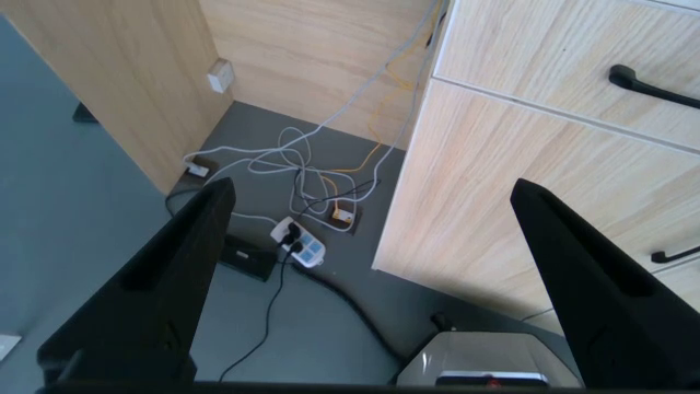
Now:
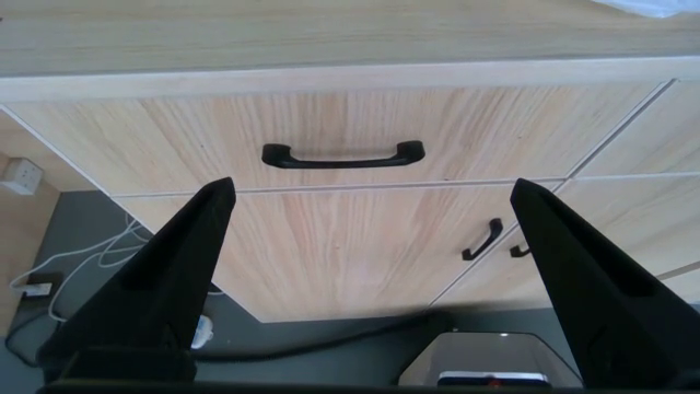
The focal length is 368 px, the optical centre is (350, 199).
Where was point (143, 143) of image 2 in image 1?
[524, 32]
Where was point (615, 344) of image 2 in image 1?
on the gripper
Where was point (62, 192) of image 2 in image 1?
[236, 100]
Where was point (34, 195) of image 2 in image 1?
[222, 94]
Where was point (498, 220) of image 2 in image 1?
out of view
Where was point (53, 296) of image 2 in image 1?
[207, 179]
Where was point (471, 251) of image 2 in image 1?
[667, 254]
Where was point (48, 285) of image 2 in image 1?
[206, 169]
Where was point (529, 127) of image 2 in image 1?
out of view
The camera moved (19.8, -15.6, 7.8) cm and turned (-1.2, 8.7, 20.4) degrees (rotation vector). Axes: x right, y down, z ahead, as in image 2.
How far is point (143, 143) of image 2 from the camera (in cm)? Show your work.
In image 1: (524, 32)
Lens distortion: small
With the camera's turn undone = (524, 32) rotated by (1.2, -8.7, -20.4) degrees = (396, -9)
Shift in x = 396 - 143 = 253 px
Pixels from centre = 396 - 350 = 46 px
Depth = (focal length * move right - pixels from centre * move ahead) / shift = (368 * 19.8 - 46 * 7.8) / 253 = (7286.4 - 358.8) / 253 = 6927.6 / 253 = 27.4 cm
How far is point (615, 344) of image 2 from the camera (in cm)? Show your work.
In image 1: it moves with the camera, so can't triangulate
Depth by eye: about 8.1 cm
